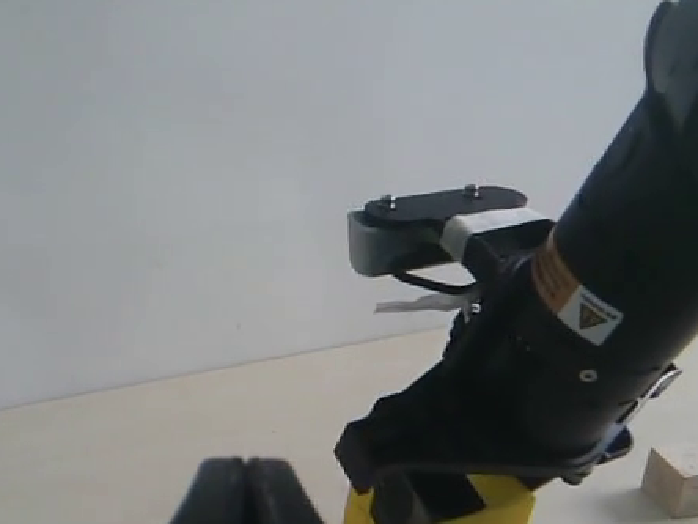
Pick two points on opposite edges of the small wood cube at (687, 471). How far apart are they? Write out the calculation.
Physical span ≈ 5.5 cm
Edges: (676, 518), (694, 446)
Span in pixels = √((694 - 676)² + (518 - 446)²) = 74 px
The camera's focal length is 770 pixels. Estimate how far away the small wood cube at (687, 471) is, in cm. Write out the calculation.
Distance = focal length × physical span / span in pixels = 770 × 5.5 / 74 = 57.2 cm
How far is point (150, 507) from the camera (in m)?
0.599
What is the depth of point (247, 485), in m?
0.104
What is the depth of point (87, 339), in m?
0.734
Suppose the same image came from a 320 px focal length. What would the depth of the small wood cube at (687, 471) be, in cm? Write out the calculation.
Distance = focal length × physical span / span in pixels = 320 × 5.5 / 74 = 23.8 cm
